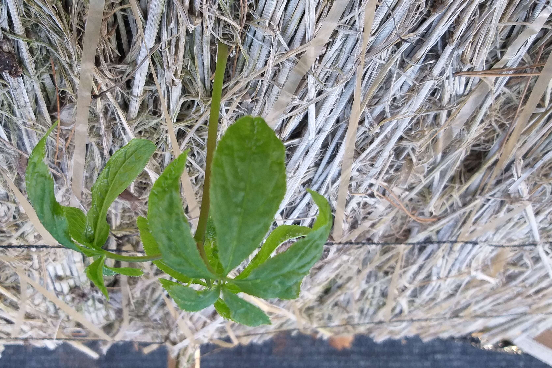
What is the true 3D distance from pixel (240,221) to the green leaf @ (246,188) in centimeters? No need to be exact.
around 2cm
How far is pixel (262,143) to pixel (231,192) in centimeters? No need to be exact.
around 4cm
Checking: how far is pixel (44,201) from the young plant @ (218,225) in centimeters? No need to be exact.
around 13cm
